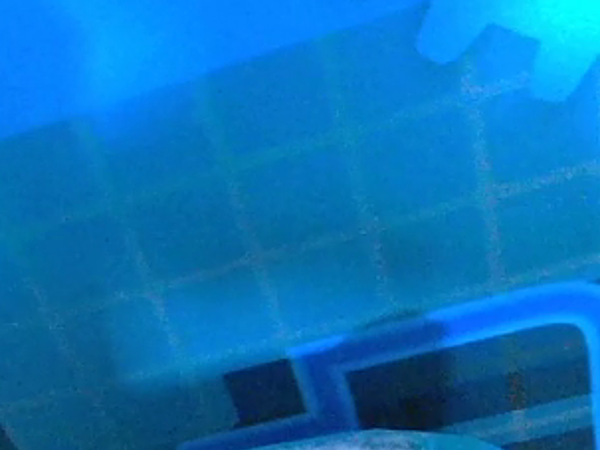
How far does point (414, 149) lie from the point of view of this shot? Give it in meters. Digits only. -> 0.244
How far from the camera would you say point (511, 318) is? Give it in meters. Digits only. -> 0.282
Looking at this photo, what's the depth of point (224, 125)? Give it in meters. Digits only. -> 0.232
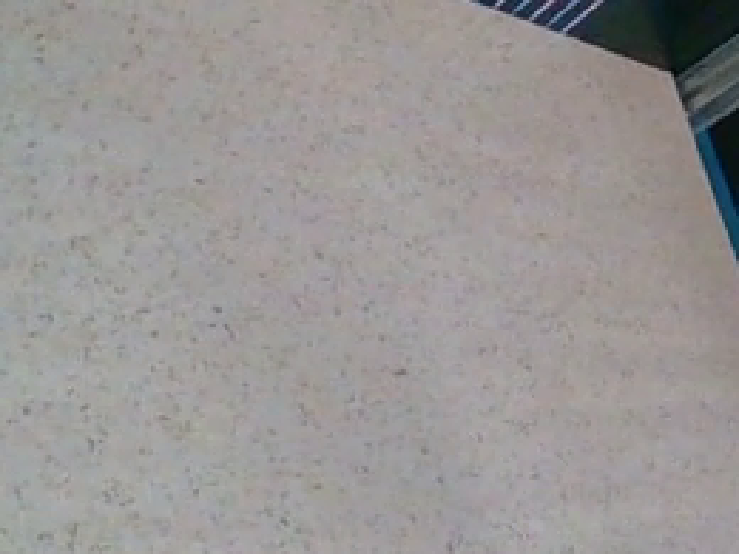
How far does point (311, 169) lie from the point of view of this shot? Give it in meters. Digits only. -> 0.618
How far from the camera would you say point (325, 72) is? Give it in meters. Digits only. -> 0.663
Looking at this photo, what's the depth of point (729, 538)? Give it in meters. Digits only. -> 0.706
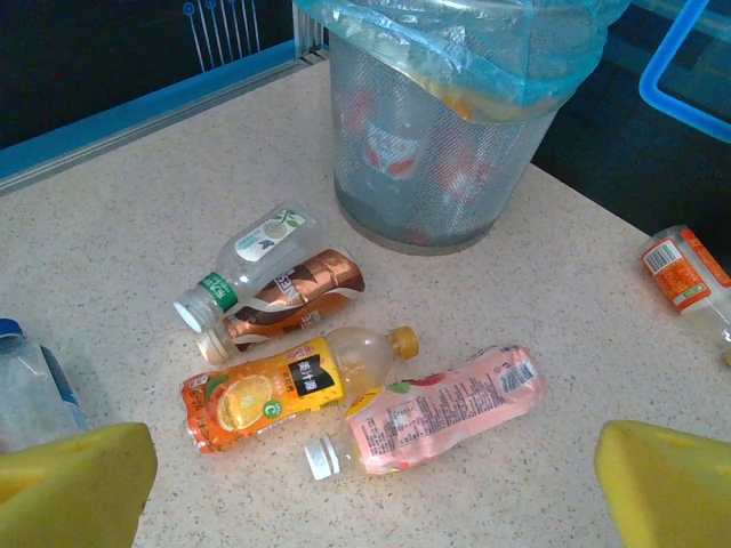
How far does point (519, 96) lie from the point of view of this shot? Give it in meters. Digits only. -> 0.338
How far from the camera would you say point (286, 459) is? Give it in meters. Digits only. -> 0.379
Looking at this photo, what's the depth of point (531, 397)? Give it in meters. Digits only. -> 0.371
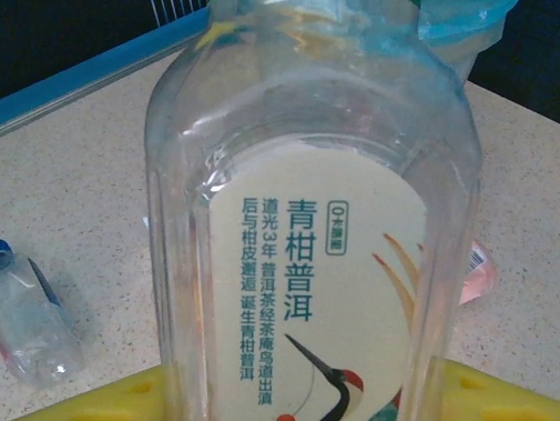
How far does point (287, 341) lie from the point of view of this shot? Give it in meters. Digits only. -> 0.069
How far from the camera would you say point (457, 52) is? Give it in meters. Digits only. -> 0.347
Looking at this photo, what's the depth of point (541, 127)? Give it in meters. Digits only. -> 0.575
